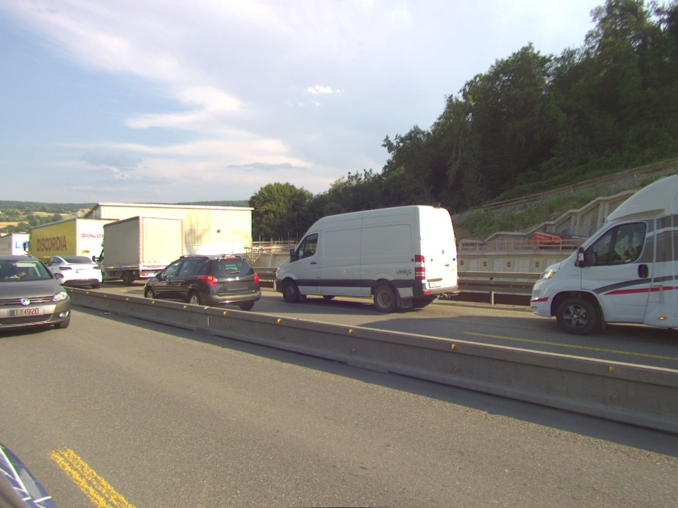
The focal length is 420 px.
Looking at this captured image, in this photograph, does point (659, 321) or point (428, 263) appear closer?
point (659, 321)

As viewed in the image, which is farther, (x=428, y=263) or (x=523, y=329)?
(x=428, y=263)

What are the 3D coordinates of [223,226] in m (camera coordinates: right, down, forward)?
(-19.85, -4.60, 73.06)

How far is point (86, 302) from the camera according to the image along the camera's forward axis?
12728 mm

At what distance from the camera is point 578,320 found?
7620mm

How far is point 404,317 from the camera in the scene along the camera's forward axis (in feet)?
33.1

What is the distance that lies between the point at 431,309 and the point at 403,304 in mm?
1431

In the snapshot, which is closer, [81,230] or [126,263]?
[126,263]

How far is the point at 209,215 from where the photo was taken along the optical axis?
7104cm

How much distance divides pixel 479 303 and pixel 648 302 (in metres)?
5.94

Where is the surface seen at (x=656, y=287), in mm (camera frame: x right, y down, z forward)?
(5153, 532, 6809)

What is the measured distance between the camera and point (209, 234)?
71.3 metres

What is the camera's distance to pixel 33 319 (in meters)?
8.77

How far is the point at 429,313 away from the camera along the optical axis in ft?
35.0

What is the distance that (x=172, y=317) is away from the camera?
357 inches

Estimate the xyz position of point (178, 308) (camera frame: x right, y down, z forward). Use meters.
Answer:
(-3.34, 1.11, 8.85)

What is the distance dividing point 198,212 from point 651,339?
6917cm

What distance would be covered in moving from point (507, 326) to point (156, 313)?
7.65 metres

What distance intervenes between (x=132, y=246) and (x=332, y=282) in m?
13.4

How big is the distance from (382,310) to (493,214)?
52.8 meters

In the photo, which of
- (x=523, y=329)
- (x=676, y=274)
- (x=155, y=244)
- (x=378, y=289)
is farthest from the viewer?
(x=155, y=244)

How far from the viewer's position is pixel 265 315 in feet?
35.8

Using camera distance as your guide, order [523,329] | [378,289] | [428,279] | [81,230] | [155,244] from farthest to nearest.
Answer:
1. [81,230]
2. [155,244]
3. [378,289]
4. [428,279]
5. [523,329]
